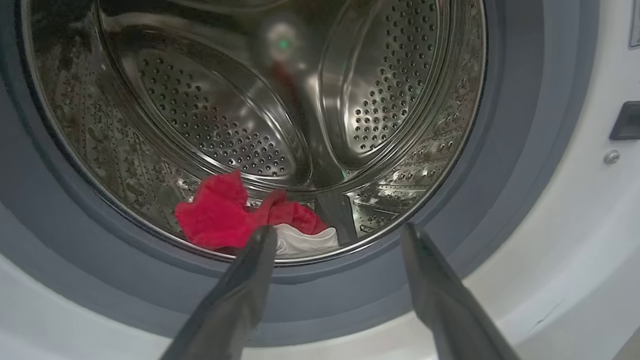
the surface at [407, 343]–the surface at [80, 274] distance ... 24 cm
the surface at [591, 2] or the surface at [497, 30] nearer camera ... The surface at [591, 2]
3D distance between the surface at [567, 36] and the surface at [497, 30] ... 4 cm
the surface at [162, 339] camera range ... 23 cm
which farther the surface at [567, 36] or the surface at [80, 274] ... The surface at [80, 274]
true distance the surface at [162, 339] to the surface at [591, 2] ... 32 cm
